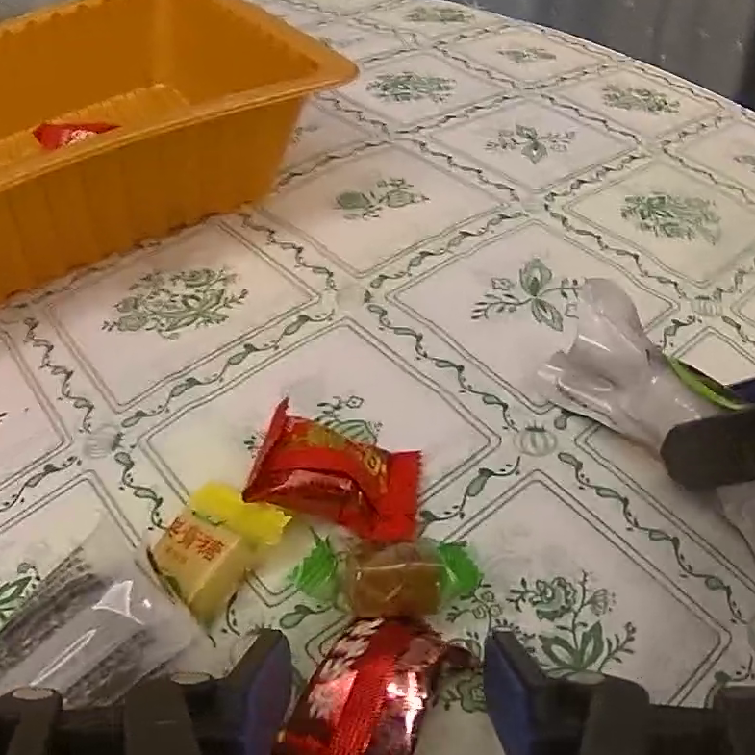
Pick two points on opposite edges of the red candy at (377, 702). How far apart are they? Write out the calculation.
Actual size ≈ 2.6 cm
Edges: (315, 672), (419, 722)
Apparent size = sqrt((419 - 315)^2 + (722 - 672)^2) = 115 px
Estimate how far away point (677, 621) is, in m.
0.174
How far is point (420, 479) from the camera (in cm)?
20.2
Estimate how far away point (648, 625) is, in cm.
17.4
